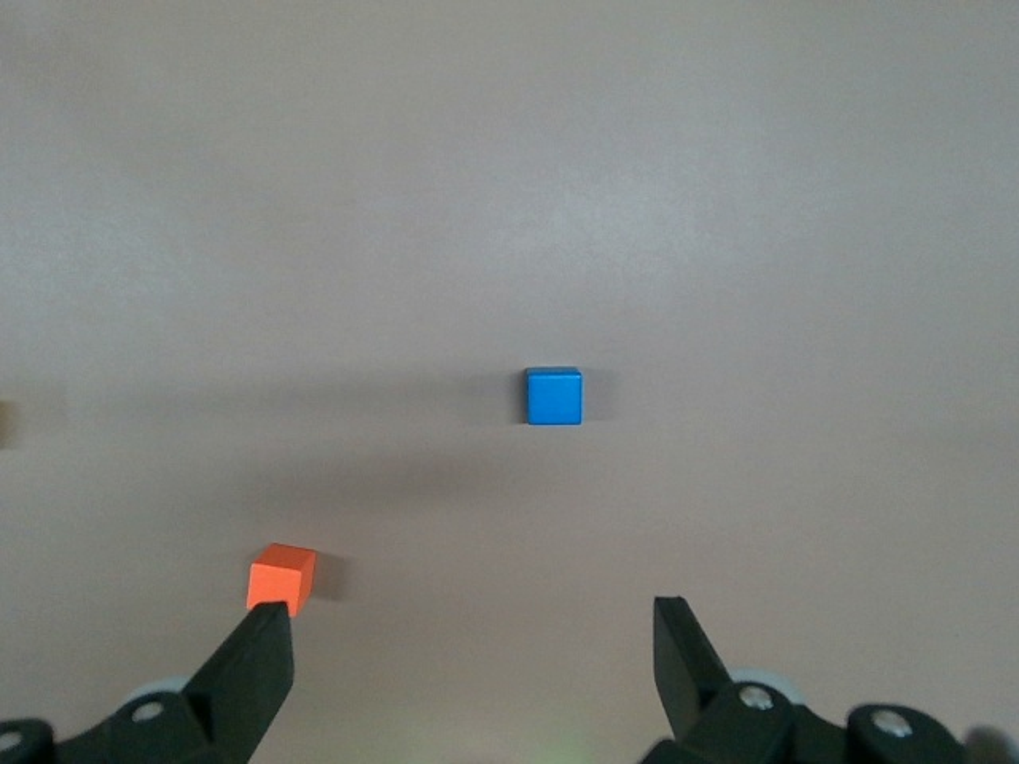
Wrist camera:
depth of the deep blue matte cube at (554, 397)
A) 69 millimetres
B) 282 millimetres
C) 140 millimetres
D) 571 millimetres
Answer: D
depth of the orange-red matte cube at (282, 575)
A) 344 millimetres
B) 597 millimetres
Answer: B
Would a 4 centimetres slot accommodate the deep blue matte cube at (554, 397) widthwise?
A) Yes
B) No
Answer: B
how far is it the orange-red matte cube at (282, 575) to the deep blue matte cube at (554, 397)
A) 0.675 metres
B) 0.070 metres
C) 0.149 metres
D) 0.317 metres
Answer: D
